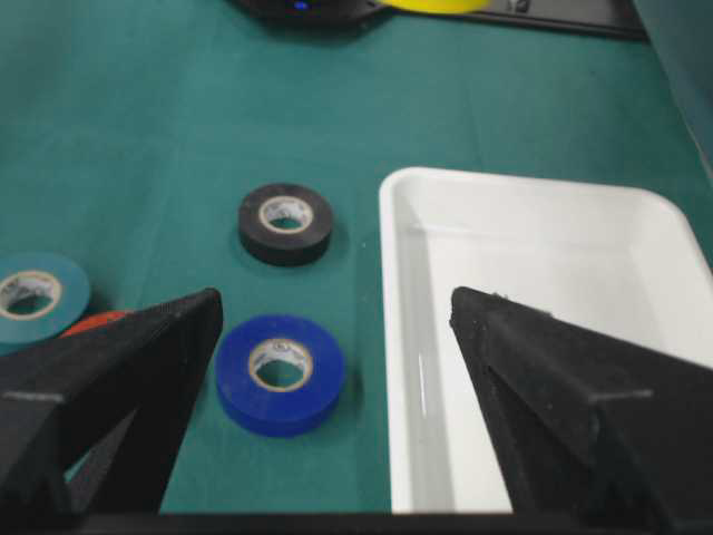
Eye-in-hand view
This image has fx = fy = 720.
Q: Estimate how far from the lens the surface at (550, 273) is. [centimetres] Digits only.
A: 51.6
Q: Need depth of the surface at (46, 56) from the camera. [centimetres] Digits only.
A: 61.0
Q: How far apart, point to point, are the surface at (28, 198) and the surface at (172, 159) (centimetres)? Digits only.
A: 10.5
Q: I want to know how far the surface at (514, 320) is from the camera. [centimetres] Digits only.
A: 12.1
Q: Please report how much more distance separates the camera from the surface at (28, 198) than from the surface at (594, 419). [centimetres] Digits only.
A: 41.1
